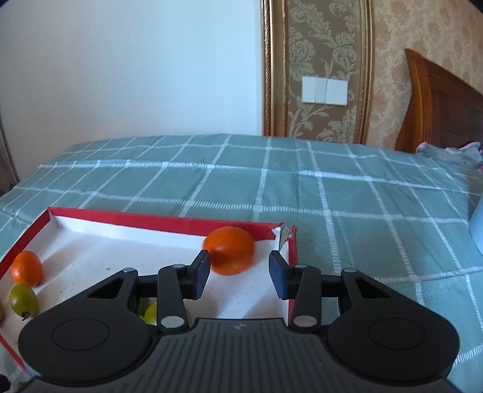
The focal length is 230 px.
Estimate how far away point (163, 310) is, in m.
0.062
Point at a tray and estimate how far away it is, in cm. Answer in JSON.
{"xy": [81, 247], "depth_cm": 21.8}
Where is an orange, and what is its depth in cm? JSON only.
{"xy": [230, 246], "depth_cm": 17.3}
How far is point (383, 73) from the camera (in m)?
0.656
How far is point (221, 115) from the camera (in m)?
0.752
